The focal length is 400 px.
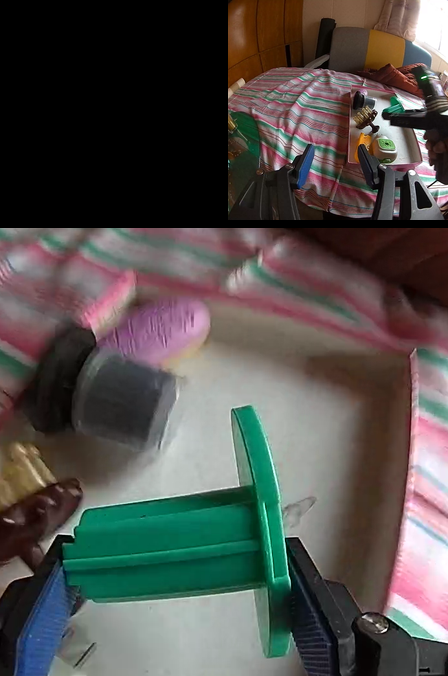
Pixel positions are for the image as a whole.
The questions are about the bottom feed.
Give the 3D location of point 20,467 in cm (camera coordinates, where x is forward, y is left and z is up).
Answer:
(13.2, 7.4, -0.6)

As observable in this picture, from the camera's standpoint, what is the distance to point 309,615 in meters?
0.088

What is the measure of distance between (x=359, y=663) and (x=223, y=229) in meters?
0.371

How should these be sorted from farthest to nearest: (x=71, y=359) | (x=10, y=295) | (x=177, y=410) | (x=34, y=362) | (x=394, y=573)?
(x=10, y=295) > (x=34, y=362) > (x=177, y=410) > (x=71, y=359) > (x=394, y=573)

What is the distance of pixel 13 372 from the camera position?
232 millimetres

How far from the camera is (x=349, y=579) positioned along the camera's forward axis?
16.8cm

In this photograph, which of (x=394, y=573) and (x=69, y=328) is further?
(x=69, y=328)

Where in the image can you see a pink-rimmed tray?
(401,439)

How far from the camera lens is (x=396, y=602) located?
166 millimetres

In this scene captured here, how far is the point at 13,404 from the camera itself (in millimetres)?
176

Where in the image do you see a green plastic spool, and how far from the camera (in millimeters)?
[180,549], 101 millimeters

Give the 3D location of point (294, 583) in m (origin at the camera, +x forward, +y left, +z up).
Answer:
(0.100, -0.019, -0.034)

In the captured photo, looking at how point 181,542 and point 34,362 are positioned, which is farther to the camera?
point 34,362

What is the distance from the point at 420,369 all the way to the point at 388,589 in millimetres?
172

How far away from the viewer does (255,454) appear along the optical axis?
107mm

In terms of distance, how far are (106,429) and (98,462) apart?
3.0 centimetres

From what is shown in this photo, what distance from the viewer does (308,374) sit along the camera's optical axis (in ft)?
0.772

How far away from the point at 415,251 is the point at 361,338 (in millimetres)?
125

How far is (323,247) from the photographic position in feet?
1.078
